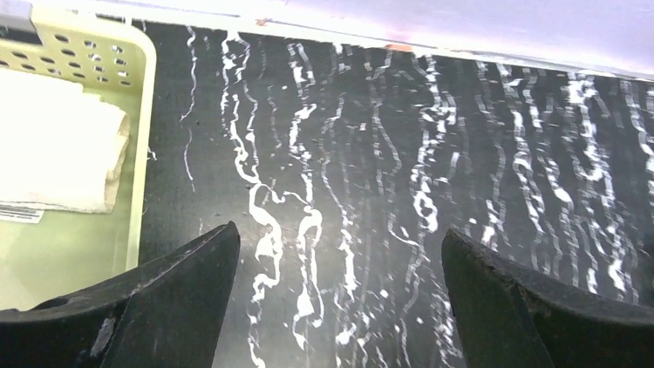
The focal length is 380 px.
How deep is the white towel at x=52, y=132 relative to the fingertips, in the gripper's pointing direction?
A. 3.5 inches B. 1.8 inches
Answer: A
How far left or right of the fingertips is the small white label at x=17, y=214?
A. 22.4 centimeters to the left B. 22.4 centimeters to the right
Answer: A
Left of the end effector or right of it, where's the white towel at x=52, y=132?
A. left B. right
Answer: A
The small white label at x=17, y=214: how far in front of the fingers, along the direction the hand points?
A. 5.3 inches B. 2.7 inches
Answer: B
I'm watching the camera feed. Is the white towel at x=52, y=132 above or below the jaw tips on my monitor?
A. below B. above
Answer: B
